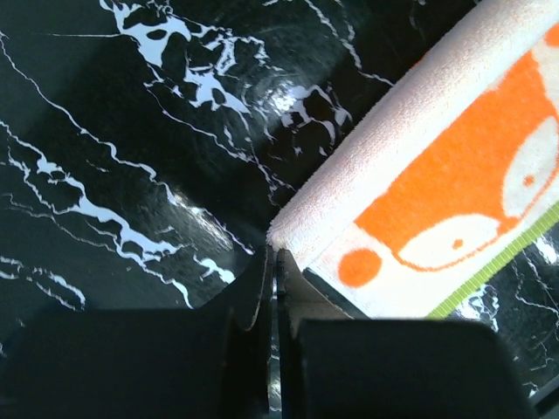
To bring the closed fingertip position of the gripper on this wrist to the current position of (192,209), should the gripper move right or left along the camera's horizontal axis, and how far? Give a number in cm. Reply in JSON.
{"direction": "left", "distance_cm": 5.3}

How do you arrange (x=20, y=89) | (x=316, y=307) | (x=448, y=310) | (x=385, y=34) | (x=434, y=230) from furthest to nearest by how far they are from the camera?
(x=448, y=310)
(x=434, y=230)
(x=385, y=34)
(x=20, y=89)
(x=316, y=307)

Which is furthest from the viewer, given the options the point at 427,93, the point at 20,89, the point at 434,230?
the point at 434,230

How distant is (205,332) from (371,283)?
23.5cm

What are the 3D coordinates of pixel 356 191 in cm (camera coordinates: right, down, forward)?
(3.1, -0.9, 13.8)

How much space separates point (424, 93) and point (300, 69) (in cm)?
8.4

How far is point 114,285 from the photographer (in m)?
0.217

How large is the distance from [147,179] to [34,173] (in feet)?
0.194

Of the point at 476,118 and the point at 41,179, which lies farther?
the point at 476,118

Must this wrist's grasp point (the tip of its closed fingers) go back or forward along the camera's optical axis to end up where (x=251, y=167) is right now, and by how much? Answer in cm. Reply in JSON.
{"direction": "forward", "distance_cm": 5.9}

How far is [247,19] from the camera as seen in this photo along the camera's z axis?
7.12 inches

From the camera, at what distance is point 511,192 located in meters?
0.244

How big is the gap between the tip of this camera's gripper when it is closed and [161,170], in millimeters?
95

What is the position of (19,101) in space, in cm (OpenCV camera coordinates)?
(-13.4, -5.7, 17.3)

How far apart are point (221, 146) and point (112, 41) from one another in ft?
0.249

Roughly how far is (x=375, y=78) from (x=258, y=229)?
0.118 metres

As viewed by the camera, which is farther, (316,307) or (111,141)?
(111,141)

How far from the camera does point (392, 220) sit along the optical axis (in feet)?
0.767

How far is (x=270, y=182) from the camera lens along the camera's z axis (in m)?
0.214

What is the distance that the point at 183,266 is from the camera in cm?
22.2

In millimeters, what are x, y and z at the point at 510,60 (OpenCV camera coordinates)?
(91, -60, 133)

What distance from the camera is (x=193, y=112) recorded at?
19.1 cm

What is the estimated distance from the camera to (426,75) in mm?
136

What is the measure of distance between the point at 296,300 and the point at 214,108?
14.0cm

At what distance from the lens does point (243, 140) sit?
202 mm

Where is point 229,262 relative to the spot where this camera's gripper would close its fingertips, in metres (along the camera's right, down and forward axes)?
(-0.032, 0.014, 0.078)
